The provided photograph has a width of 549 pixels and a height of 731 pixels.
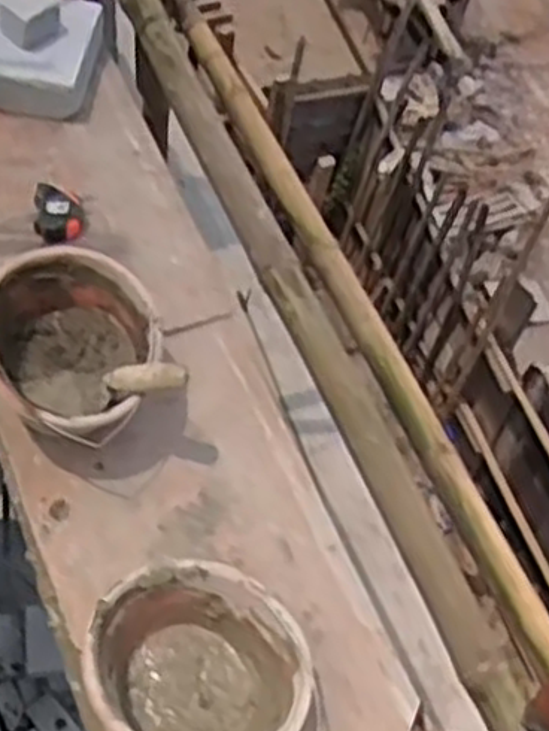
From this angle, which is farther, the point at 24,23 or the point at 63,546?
the point at 24,23

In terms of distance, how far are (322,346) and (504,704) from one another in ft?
1.91

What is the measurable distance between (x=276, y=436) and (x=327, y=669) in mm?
336

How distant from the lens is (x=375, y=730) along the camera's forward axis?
1.19 metres

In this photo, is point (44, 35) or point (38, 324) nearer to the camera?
point (38, 324)

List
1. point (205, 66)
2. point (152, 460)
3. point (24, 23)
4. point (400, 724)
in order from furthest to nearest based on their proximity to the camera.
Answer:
point (205, 66) → point (24, 23) → point (152, 460) → point (400, 724)

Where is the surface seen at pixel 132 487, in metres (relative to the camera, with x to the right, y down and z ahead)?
(-0.195, 0.166, 1.336)

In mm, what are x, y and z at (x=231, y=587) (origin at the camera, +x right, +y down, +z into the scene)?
(-49, 257, 1133)

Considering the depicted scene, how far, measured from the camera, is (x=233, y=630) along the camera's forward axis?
119.9 cm

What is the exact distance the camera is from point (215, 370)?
1.44 m

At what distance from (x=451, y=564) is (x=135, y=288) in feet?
1.88

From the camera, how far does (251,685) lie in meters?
1.19

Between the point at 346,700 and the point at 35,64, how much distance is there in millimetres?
1120

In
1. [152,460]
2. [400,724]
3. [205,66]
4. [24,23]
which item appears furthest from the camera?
[205,66]

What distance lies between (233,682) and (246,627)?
0.08 metres

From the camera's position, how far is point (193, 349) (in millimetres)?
1454

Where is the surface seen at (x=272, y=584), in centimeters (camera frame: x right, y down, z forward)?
(-0.3, 29.0, 129.7)

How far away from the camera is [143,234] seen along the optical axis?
1562mm

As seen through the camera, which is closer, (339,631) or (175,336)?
(339,631)

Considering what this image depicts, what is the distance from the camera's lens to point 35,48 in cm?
164.8

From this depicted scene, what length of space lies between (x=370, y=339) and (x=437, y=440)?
248 millimetres

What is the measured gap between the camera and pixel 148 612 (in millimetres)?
1154

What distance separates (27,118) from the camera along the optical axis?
1.68 m
